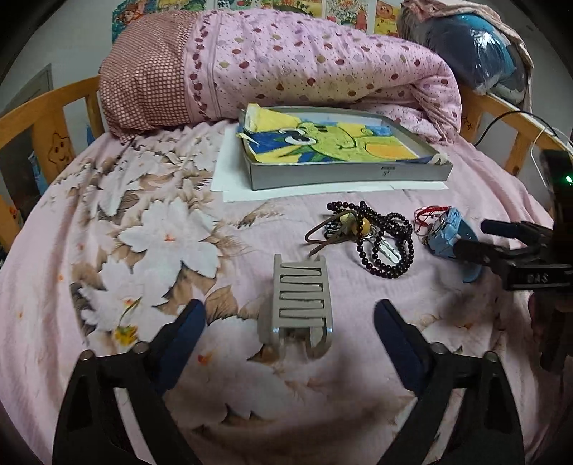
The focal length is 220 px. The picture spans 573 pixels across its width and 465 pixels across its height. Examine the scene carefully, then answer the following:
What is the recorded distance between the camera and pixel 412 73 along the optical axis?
330mm

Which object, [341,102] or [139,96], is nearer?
[139,96]

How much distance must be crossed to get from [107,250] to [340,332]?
0.228 m

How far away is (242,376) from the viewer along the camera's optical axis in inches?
4.52

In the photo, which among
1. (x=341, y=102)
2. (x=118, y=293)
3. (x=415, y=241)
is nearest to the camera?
(x=118, y=293)

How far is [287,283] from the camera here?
0.379 ft

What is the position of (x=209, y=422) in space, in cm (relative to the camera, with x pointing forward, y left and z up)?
(9.0, 4.6, -10.6)

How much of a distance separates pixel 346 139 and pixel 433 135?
0.266 metres

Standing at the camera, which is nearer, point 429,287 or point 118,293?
point 118,293

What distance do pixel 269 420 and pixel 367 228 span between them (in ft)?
0.576

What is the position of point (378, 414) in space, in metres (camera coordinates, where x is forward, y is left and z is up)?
(0.097, -0.057, -0.109)

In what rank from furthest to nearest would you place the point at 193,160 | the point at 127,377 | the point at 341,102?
the point at 341,102
the point at 193,160
the point at 127,377

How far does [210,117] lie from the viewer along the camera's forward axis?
1.321 ft

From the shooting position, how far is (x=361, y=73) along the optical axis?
335 mm

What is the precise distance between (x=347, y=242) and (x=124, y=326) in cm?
20.9

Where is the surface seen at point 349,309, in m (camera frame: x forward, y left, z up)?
(0.154, -0.046, -0.051)

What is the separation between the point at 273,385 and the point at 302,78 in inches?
18.51

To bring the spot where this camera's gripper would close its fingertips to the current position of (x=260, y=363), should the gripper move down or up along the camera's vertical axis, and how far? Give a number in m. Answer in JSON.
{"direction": "down", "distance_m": 0.042}

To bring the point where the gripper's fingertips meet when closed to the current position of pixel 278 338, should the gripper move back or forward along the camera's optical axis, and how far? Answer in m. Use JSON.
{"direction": "back", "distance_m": 0.028}

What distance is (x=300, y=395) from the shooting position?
109mm

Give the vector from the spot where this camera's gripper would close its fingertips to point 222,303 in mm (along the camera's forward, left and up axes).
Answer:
(20, 47, -11)

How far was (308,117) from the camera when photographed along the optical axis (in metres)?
0.424

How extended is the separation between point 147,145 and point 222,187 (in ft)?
0.891

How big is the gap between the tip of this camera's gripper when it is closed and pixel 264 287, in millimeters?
36

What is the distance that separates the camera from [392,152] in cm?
36.3

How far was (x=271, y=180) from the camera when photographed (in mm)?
251

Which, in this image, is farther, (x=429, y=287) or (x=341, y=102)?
(x=341, y=102)
